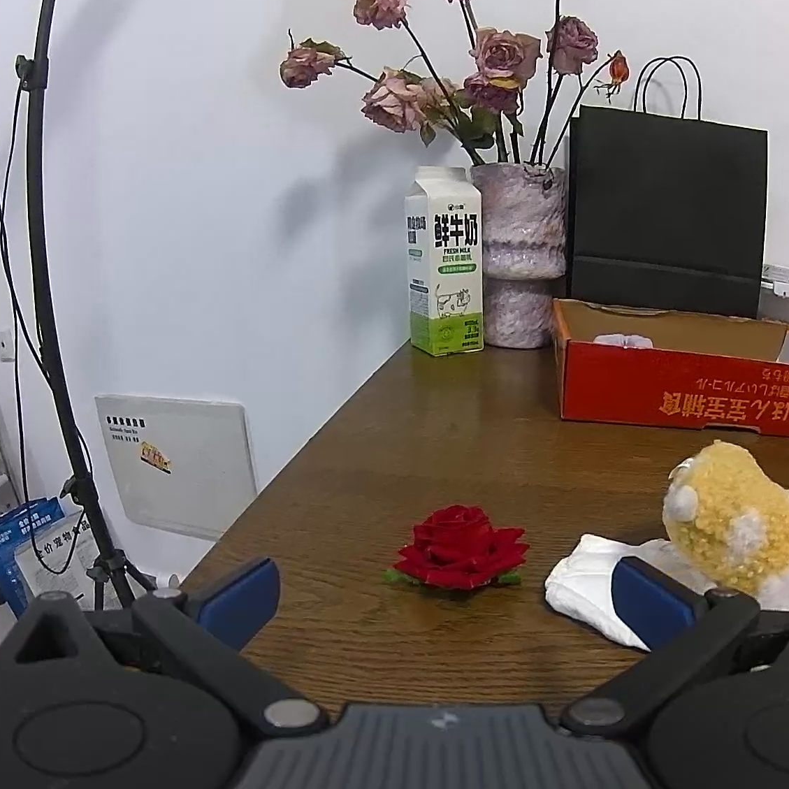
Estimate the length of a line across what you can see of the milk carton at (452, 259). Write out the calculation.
Real size ~ 9.1 cm
Edge pixels: (407, 261), (480, 259)
Size in the image = sqrt((480 - 407)**2 + (261 - 259)**2) = 73 px
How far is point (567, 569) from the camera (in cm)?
25.0
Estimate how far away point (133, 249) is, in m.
0.84
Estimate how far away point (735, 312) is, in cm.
59.2
